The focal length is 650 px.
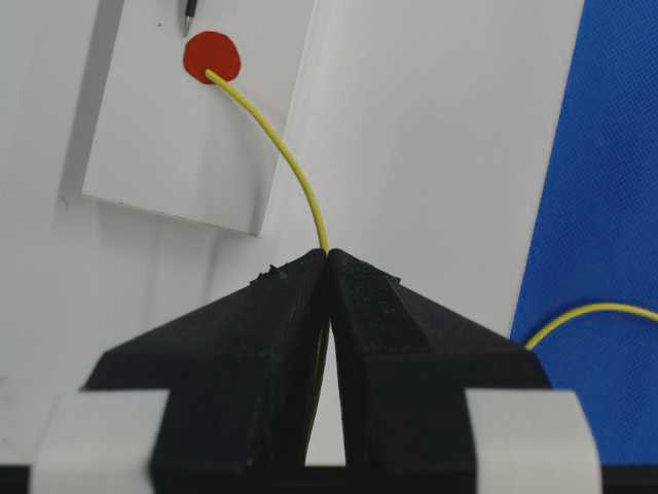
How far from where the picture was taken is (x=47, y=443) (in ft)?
0.211

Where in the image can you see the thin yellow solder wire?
(293,166)

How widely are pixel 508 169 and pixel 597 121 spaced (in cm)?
3.6

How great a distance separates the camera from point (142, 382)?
7.2 cm

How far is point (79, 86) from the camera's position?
0.207 m

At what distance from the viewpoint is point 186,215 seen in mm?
194

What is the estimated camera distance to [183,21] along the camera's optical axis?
0.190m

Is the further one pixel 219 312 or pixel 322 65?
pixel 322 65

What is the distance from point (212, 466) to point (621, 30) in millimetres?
218

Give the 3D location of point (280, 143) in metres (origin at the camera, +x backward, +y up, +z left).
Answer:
(-0.182, 0.027, 0.010)

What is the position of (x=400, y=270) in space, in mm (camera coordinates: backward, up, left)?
(-220, -9, -28)

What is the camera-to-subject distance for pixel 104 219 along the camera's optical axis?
0.209 m

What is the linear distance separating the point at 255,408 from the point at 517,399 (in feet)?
0.091

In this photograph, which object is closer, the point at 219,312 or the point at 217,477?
the point at 217,477

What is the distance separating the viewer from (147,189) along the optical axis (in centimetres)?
19.3

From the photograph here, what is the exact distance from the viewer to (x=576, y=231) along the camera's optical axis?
0.734 feet

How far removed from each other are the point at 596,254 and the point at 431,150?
0.224 feet

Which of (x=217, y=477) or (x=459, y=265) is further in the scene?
(x=459, y=265)
